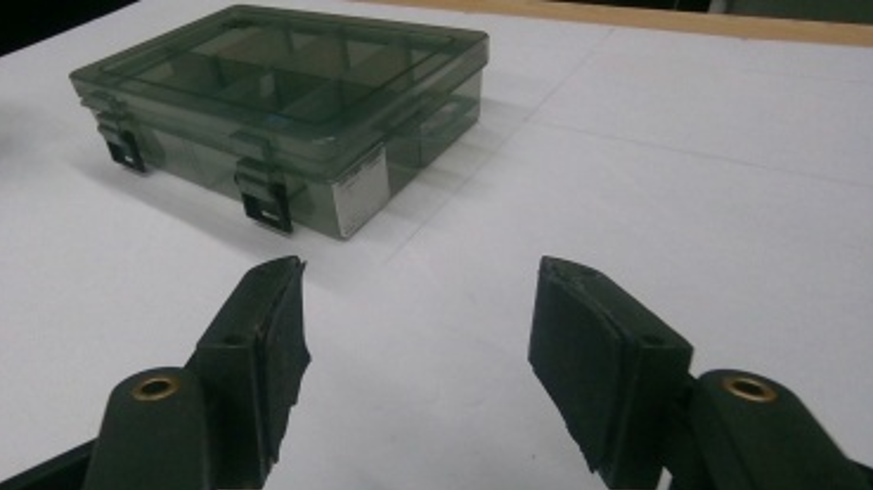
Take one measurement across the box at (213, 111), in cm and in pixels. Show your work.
Physical span ≈ 20.6 cm
Opposite edges: (81, 97), (452, 139)
Span in the image = √((452 - 81)² + (139 - 97)²) = 373 px
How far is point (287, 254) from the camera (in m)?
0.228
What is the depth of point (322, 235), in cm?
23.3
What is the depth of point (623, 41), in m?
0.342
